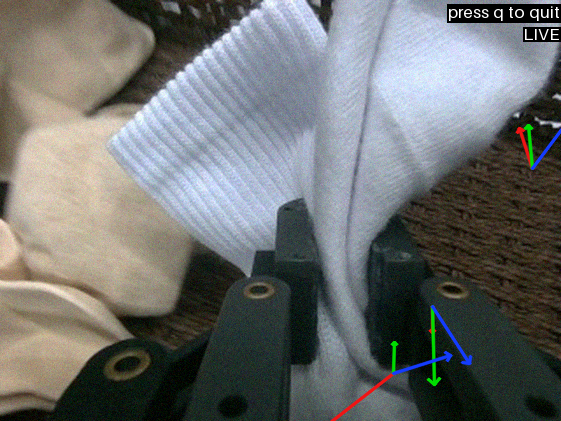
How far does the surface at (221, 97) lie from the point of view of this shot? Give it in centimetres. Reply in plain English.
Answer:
Roughly 10.0 centimetres.
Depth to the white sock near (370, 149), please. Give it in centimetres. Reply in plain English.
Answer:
Approximately 8.5 centimetres.
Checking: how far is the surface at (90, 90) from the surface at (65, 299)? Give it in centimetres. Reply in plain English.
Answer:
Approximately 12.8 centimetres.
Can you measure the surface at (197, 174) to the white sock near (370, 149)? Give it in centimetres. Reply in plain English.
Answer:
Roughly 5.1 centimetres in a straight line.
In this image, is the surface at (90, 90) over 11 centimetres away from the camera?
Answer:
Yes.
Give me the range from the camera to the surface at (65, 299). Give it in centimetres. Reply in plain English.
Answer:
It's about 15.0 centimetres away.
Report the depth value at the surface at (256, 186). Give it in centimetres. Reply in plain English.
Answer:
The surface at (256, 186) sits about 11.3 centimetres away.
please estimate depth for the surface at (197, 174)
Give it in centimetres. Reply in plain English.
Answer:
11.0 centimetres from the camera.
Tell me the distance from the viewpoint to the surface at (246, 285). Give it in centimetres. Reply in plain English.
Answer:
It's about 7.5 centimetres away.
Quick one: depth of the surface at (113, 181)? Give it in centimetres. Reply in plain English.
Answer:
16.0 centimetres from the camera.
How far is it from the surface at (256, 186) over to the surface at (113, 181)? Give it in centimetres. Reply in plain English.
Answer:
Roughly 7.7 centimetres.
